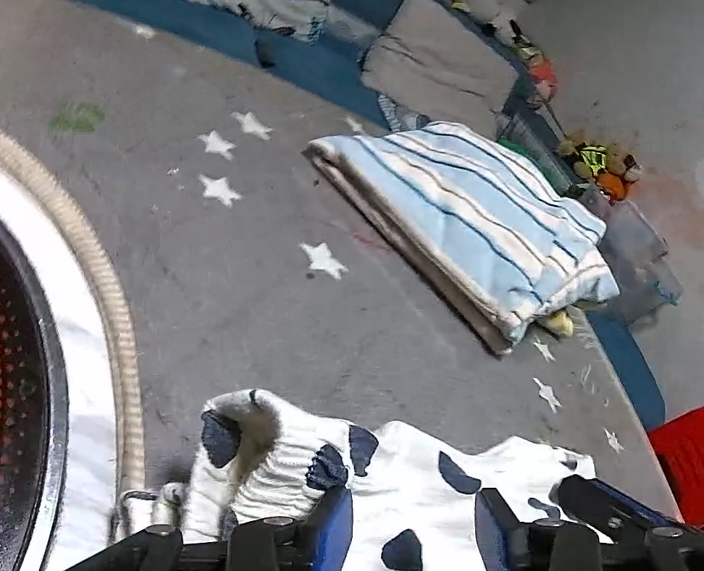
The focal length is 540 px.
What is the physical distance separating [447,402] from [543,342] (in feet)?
0.567

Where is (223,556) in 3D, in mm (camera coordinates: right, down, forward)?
(-24, 47, 87)

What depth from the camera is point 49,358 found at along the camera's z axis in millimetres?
173

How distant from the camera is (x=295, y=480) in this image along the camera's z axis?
0.441 feet

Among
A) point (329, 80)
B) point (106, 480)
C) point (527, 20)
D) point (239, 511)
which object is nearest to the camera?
point (239, 511)

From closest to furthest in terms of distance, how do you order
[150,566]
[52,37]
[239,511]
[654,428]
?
1. [150,566]
2. [239,511]
3. [52,37]
4. [654,428]

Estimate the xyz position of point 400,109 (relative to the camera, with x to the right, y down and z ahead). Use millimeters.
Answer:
(145, -584, 1721)

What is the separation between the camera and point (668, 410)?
1494 millimetres

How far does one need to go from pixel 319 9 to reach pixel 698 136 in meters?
1.386

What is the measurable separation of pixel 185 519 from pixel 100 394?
7.3 cm

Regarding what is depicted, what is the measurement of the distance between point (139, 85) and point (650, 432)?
139.7cm

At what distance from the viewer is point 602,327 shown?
151.5 centimetres

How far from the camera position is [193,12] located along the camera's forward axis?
1283 millimetres

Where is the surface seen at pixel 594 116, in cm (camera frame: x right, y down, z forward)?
(98.1, -74.3, 203.2)

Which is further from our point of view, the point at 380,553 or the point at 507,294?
the point at 507,294

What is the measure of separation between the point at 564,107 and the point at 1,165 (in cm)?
235.1

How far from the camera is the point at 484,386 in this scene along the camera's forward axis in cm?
32.4

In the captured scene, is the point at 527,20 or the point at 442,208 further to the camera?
the point at 527,20

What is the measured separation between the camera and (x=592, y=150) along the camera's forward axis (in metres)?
1.887

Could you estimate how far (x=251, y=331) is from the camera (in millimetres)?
238

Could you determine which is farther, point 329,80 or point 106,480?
point 329,80

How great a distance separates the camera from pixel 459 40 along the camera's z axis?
5.944ft

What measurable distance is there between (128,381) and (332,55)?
5.651 feet
